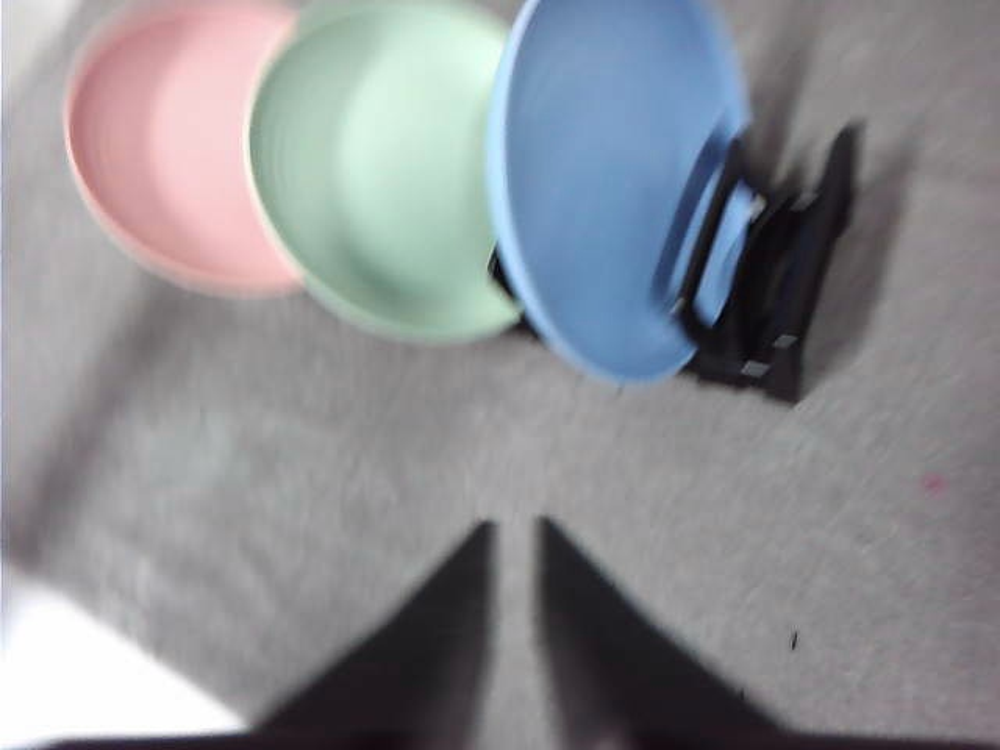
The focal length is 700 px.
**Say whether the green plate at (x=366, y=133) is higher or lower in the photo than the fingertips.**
higher

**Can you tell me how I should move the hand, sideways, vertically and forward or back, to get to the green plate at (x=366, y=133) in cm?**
8.5cm to the left; 5.3cm up; 32.7cm forward

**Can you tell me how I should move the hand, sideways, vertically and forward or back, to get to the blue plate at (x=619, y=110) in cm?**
5.2cm to the right; 6.7cm up; 26.6cm forward

